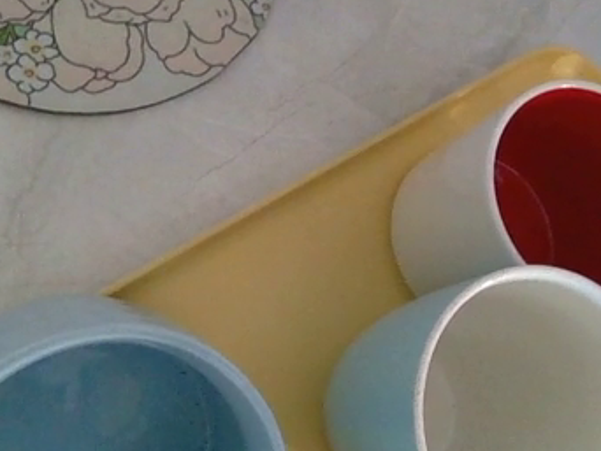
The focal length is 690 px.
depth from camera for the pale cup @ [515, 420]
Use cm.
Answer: The camera is 25 centimeters from the pale cup @ [515, 420].
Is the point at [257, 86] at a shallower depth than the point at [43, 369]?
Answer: No.
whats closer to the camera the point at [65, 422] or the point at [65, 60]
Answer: That would be the point at [65, 422].
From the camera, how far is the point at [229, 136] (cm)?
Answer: Maybe 29 centimeters.
